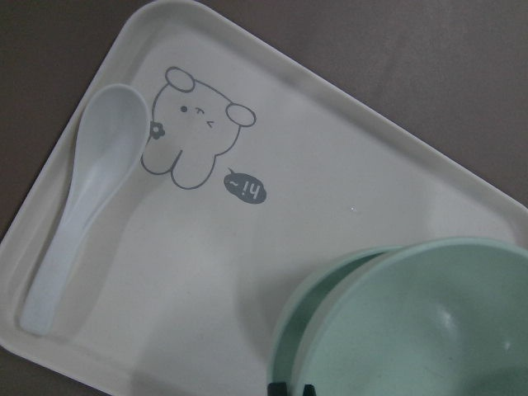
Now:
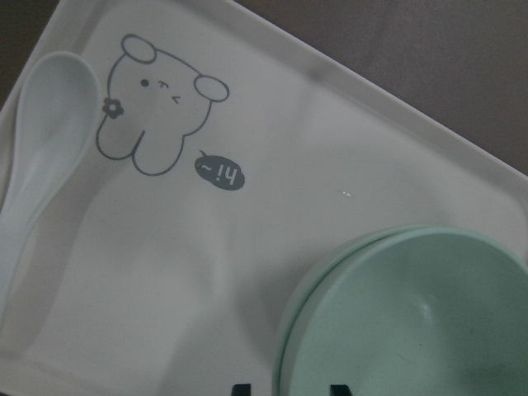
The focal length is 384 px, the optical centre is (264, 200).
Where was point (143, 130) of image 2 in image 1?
[181, 150]
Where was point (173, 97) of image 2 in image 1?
[208, 122]
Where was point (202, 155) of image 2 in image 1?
[230, 172]
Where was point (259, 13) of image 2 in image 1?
[284, 50]
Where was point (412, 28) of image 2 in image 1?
[417, 65]
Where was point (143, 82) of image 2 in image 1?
[182, 108]
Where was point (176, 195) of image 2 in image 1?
[206, 207]
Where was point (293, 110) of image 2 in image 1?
[310, 135]
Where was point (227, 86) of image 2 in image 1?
[254, 113]
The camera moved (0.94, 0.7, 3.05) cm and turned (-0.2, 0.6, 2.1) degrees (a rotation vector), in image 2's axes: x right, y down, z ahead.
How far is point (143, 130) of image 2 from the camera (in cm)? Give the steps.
In image 1: (181, 150)
Lens distortion: small
With the camera's turn undone = (181, 150) rotated by (0.2, -0.6, -2.1) degrees = (175, 152)
Shift in x = 175 - 143 = 32 px
Pixels from centre = 175 - 264 = -89 px
Depth = (focal length * move right - pixels from centre * move ahead) / shift = (384 * 0.94 - (-89) * 3.05) / 32 = (360.96 - (-271.45)) / 32 = 632.41 / 32 = 19.8 cm
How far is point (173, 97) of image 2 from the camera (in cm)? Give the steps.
In image 1: (208, 122)
Lens distortion: small
With the camera's turn undone = (208, 122) rotated by (0.2, -0.6, -2.1) degrees = (201, 123)
Shift in x = 201 - 173 = 28 px
Pixels from centre = 201 - 264 = -63 px
Depth = (focal length * move right - pixels from centre * move ahead) / shift = (384 * 0.94 - (-63) * 3.05) / 28 = (360.96 - (-192.15)) / 28 = 553.11 / 28 = 19.8 cm
